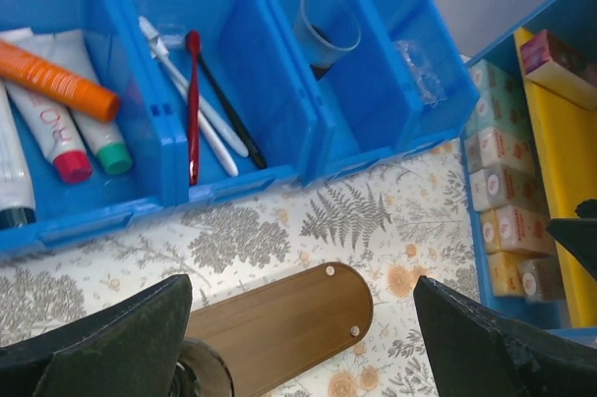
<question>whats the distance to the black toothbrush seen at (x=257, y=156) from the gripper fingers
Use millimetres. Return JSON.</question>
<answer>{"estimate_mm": 343}</answer>
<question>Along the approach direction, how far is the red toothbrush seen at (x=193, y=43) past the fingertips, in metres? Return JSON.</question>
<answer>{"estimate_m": 0.370}</answer>
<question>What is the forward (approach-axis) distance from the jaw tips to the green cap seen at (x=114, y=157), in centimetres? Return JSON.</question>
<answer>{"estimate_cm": 20.9}</answer>
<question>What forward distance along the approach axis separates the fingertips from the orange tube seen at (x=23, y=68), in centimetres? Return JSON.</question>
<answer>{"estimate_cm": 24.1}</answer>
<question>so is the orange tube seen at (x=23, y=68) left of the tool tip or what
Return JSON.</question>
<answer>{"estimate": true}</answer>
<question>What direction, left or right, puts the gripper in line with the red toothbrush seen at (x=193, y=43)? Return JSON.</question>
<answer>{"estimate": "left"}</answer>
